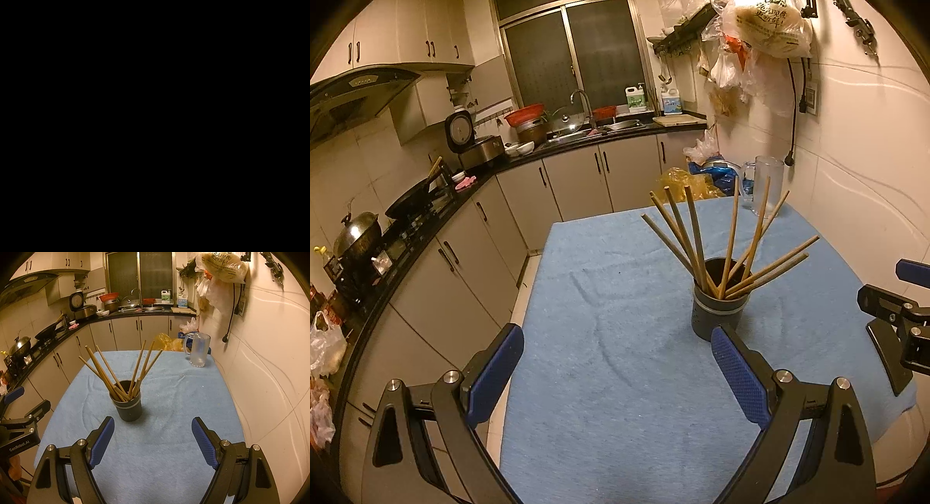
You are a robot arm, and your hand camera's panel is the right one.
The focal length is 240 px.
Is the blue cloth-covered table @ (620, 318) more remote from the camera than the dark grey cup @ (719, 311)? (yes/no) Yes
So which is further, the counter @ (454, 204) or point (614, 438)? The counter @ (454, 204)
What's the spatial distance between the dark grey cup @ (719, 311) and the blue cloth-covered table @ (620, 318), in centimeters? Roughly 17.0 centimeters
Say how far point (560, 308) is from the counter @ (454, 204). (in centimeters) Roughly 96.7 centimeters
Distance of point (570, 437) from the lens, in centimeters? Roughly 24.2 centimeters
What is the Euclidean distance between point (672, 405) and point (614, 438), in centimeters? Roughly 8.5 centimeters
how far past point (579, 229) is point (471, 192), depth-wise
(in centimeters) Roughly 47.5 centimeters
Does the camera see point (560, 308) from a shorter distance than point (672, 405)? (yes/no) No
